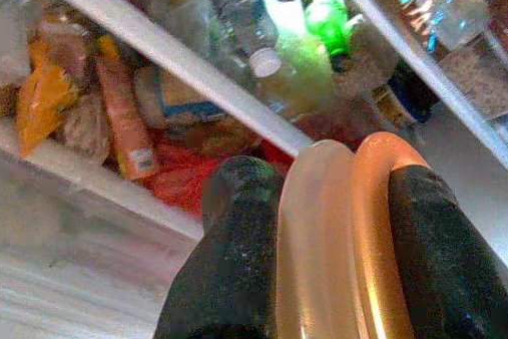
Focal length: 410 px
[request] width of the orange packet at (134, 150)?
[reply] Approx. 3 centimetres.
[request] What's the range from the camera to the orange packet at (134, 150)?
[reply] Approx. 48 centimetres.
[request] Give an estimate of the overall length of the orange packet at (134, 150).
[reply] Approx. 14 centimetres.
